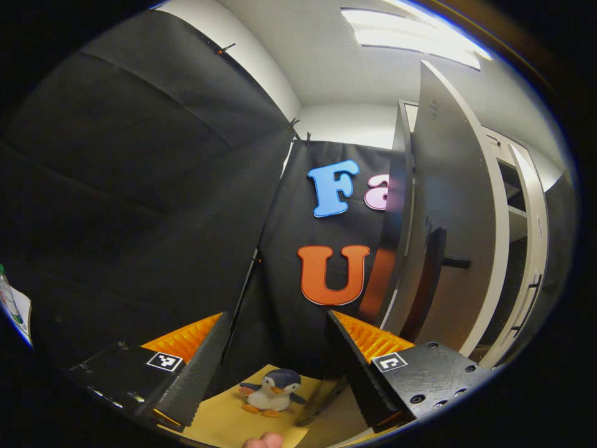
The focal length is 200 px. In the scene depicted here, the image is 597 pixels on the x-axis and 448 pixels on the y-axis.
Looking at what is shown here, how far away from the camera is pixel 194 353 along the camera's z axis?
75mm

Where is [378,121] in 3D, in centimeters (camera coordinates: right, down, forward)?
(79.2, -110.6, 156.9)

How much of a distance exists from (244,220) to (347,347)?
80.2 cm

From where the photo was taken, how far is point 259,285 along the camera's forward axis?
0.876m

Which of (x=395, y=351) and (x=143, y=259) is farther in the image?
(x=143, y=259)

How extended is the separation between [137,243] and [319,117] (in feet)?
6.406

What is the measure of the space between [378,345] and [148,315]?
2.391 ft

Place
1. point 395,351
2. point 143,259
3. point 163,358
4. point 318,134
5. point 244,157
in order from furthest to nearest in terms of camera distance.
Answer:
point 318,134
point 244,157
point 143,259
point 395,351
point 163,358

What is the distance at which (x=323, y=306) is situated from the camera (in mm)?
777

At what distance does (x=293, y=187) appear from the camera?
1.040 meters

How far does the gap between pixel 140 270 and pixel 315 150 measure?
1141 millimetres

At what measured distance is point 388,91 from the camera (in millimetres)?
1391

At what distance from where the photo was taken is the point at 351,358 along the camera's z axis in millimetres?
86

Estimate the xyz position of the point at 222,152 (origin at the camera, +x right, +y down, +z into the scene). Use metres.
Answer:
(-0.283, -0.314, 0.672)

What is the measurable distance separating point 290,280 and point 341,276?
22.6 cm

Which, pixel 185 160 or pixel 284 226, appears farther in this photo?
pixel 284 226

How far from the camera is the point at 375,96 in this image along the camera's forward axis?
5.011 ft

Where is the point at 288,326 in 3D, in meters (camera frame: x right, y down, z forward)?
(-0.032, 0.511, 0.770)

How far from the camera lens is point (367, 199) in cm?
93.6

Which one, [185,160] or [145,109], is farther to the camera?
[185,160]

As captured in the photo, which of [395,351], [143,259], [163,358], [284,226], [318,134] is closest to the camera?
[163,358]

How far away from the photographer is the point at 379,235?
85.9 centimetres

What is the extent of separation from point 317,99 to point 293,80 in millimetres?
358
